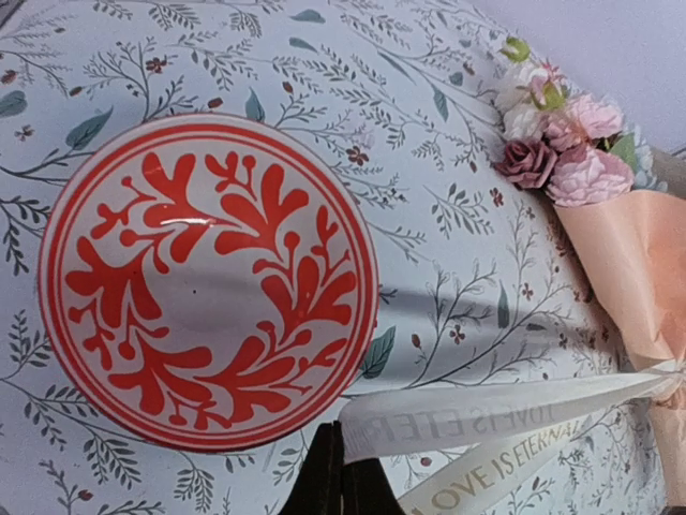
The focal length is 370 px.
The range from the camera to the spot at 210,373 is 13.0 cm.
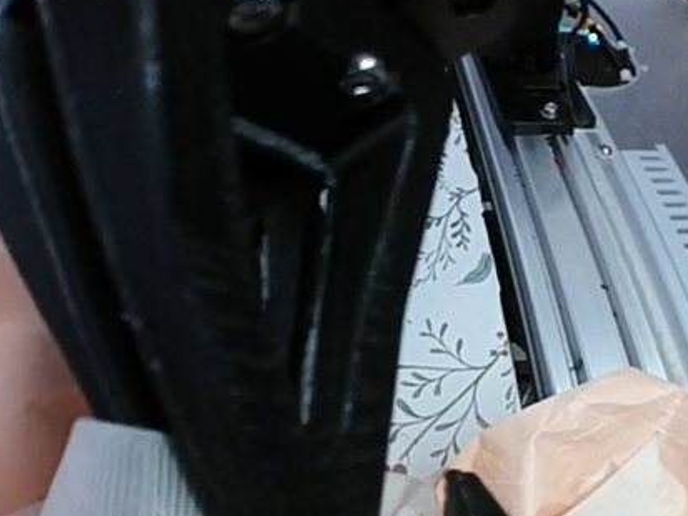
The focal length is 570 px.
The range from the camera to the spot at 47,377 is 14.6 cm.
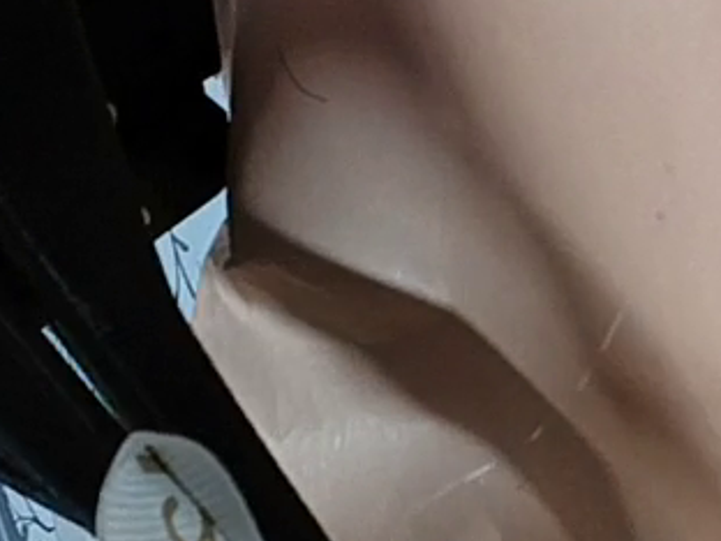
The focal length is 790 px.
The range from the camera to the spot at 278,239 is 13.0 cm.
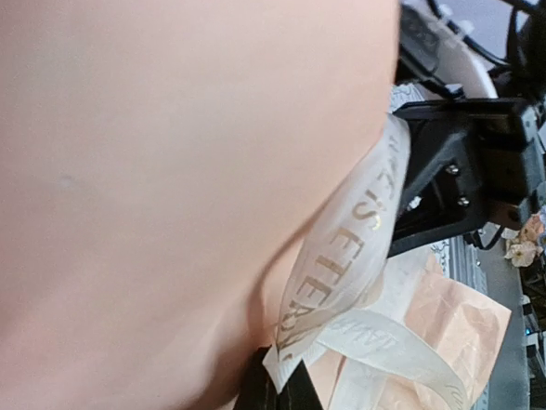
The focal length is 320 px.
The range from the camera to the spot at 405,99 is 40.2 cm.
